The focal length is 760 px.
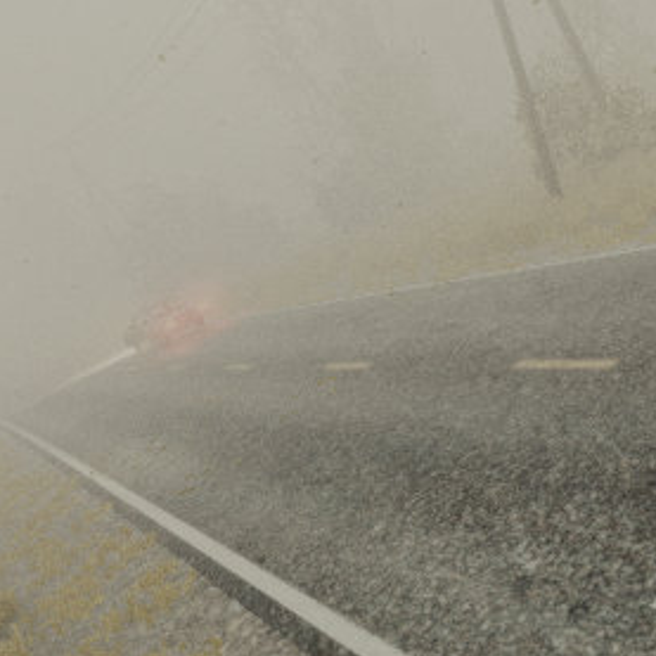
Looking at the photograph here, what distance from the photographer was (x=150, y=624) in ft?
25.2

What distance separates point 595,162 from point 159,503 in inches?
556

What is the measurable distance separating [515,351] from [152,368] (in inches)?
636

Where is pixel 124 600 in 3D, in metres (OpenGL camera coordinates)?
(-2.17, -2.99, -8.65)

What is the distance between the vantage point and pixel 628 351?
23.8 ft

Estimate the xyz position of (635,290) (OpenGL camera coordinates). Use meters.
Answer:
(3.81, 0.46, -8.92)

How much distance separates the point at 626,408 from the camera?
6.20 m

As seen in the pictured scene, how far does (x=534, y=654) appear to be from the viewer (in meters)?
4.24

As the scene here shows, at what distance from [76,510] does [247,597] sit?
7.14m

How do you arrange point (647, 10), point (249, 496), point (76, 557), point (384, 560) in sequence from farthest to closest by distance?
point (647, 10), point (76, 557), point (249, 496), point (384, 560)

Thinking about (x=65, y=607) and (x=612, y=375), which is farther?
(x=65, y=607)

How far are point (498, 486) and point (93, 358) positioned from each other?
106 ft

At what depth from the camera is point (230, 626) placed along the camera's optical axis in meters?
6.81

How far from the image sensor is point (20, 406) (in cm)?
3233

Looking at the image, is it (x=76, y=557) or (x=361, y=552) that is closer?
(x=361, y=552)

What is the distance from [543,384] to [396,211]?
91.1 feet

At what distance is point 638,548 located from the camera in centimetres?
453

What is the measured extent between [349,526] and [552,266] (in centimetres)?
699

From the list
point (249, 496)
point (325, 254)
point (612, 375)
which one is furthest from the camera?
point (325, 254)

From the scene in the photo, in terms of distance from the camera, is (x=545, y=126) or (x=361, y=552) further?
(x=545, y=126)

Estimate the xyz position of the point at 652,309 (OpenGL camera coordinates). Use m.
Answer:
(3.62, 0.21, -8.02)
